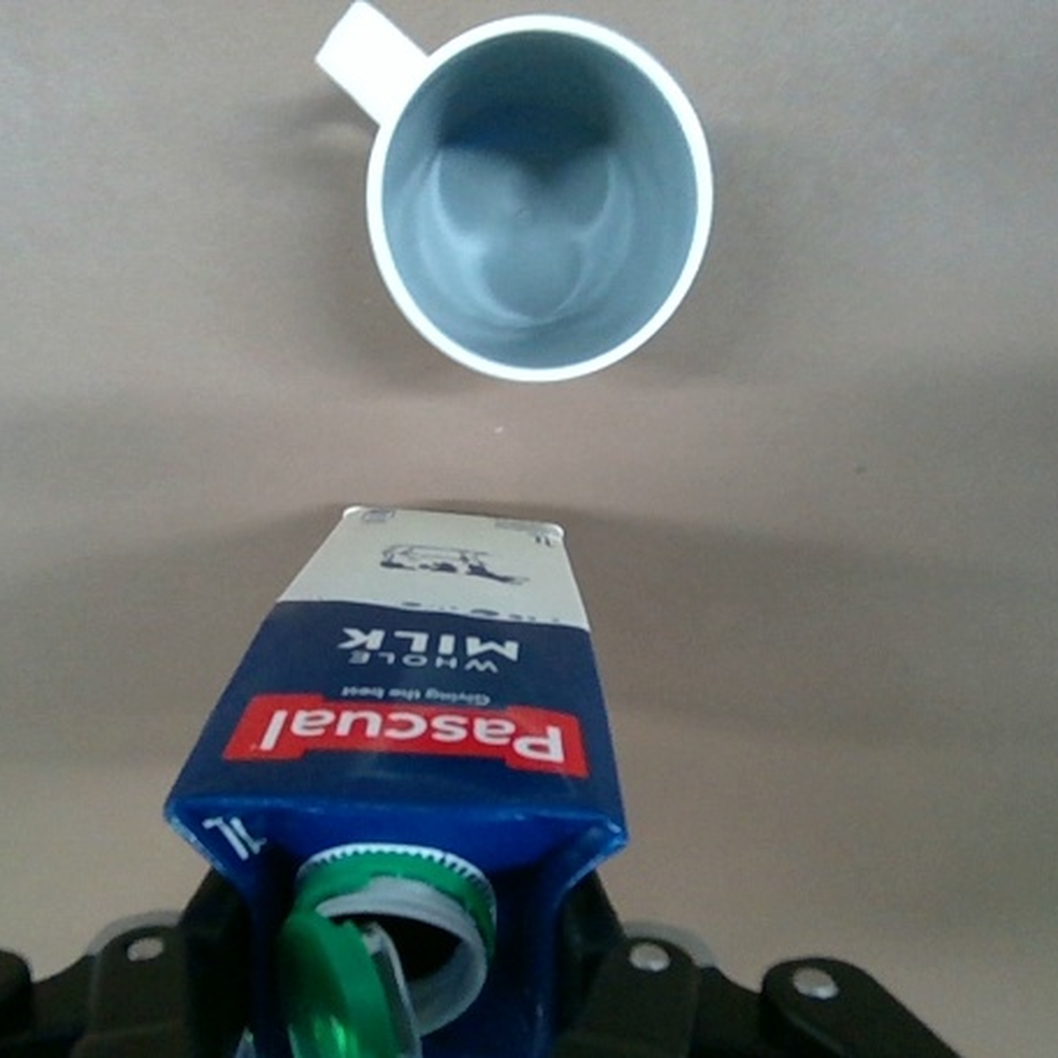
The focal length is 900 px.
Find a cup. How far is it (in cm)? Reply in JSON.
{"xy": [539, 175], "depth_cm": 29.4}
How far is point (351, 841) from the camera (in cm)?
13.2
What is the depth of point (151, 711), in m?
0.370
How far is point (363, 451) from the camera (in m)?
0.331
